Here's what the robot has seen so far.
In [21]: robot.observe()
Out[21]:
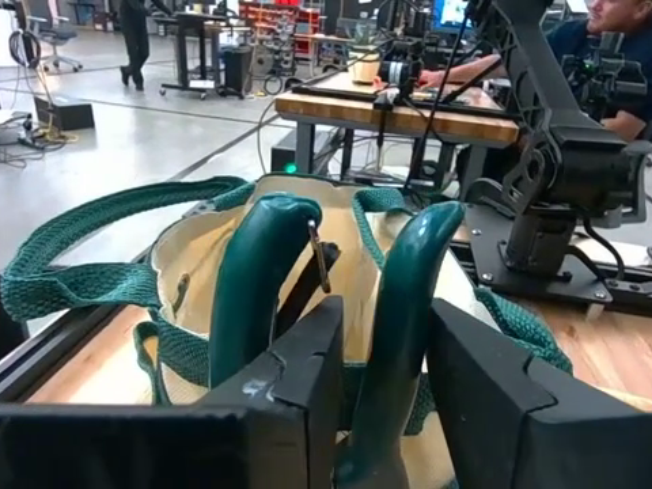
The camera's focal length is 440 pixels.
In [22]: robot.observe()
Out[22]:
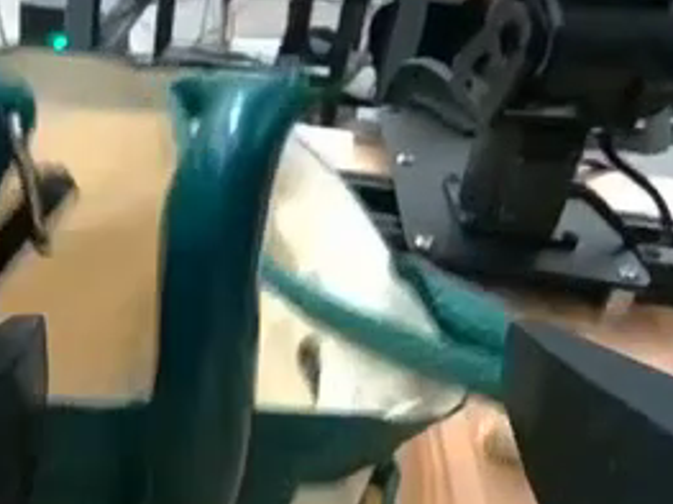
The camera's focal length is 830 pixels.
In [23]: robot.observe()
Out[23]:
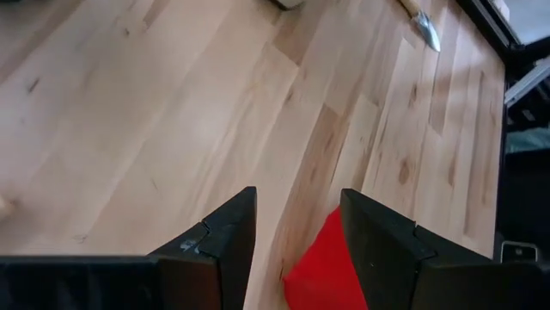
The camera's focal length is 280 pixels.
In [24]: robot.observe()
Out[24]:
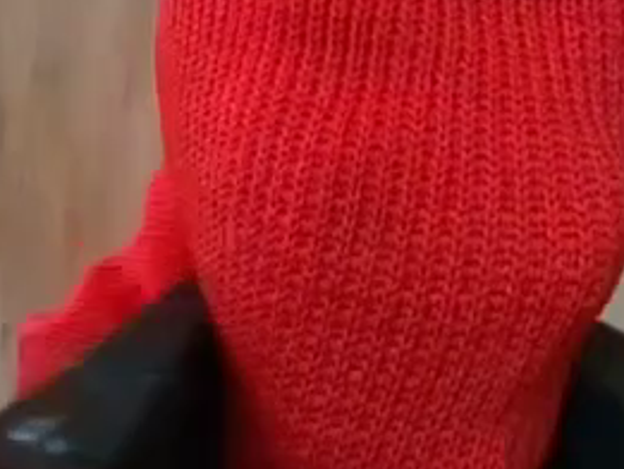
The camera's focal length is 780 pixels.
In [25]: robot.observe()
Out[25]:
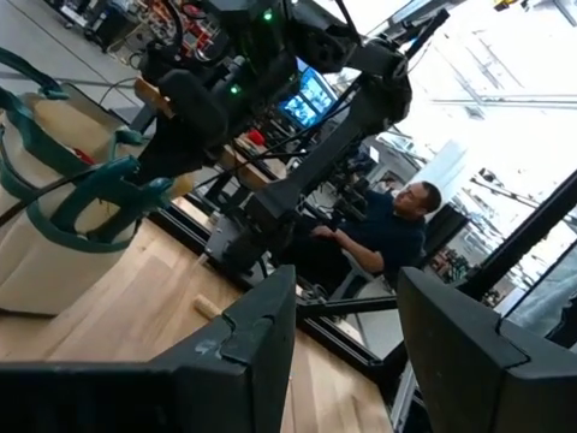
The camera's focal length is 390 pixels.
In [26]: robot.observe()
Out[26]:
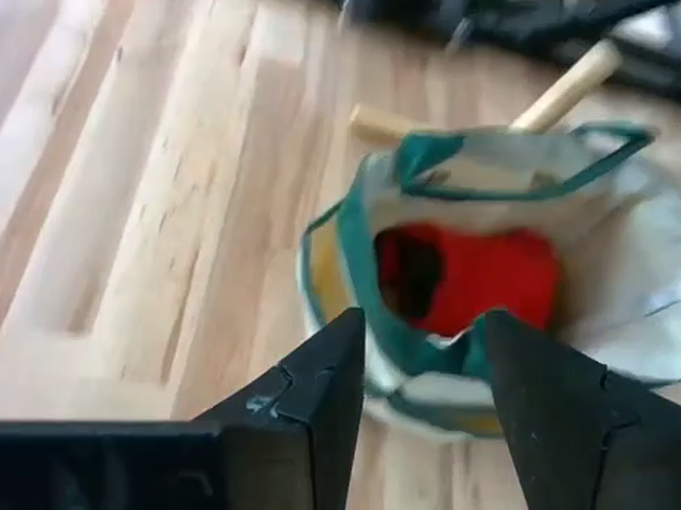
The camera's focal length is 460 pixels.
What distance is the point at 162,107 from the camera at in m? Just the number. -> 0.3
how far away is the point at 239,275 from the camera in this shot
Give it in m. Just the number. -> 0.3
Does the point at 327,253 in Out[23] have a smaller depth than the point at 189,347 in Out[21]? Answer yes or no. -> No.
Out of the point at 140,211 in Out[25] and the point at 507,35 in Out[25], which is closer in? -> point at 140,211 in Out[25]
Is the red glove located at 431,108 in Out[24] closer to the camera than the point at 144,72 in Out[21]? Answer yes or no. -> Yes.
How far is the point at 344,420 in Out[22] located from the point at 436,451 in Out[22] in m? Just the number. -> 0.2
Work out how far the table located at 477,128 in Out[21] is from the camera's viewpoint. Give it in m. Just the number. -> 1.3
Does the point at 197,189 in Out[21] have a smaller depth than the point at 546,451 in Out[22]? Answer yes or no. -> No.
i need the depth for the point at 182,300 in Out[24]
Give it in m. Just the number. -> 0.1
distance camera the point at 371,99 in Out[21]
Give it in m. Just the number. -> 1.4
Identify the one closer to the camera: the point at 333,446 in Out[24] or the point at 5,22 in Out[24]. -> point at 333,446 in Out[24]
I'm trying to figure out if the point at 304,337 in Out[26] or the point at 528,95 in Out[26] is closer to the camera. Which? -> point at 304,337 in Out[26]
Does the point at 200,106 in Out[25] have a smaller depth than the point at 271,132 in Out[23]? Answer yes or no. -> No.
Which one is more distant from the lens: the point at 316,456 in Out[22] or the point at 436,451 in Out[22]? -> point at 436,451 in Out[22]
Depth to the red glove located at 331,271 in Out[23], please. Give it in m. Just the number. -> 0.2
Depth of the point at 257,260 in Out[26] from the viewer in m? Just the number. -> 0.3
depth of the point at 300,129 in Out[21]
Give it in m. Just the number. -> 1.5
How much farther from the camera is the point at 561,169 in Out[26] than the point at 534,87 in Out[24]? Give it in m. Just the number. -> 0.2
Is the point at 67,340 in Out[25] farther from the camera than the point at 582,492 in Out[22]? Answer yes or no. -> Yes.
